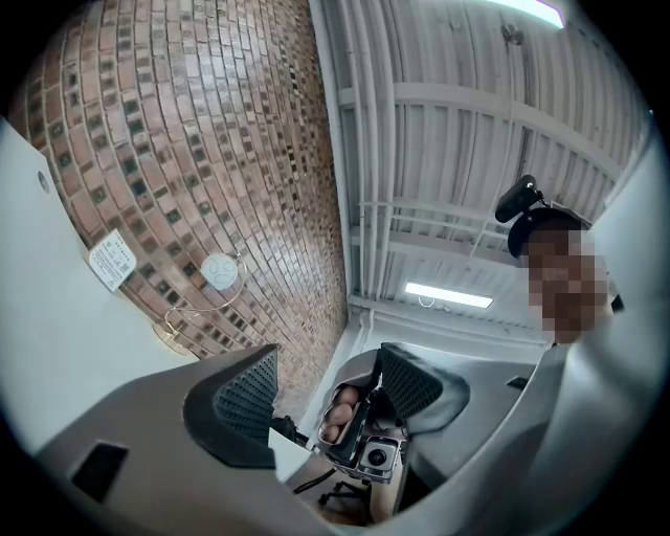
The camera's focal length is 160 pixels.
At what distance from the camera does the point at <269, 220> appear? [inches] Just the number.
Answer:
32.4
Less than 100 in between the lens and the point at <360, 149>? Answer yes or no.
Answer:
Yes.
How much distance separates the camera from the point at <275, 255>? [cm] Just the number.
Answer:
93.5
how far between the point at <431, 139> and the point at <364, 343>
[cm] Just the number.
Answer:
327.7
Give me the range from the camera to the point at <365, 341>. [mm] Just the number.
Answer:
2854
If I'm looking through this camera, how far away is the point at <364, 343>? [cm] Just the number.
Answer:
282.9
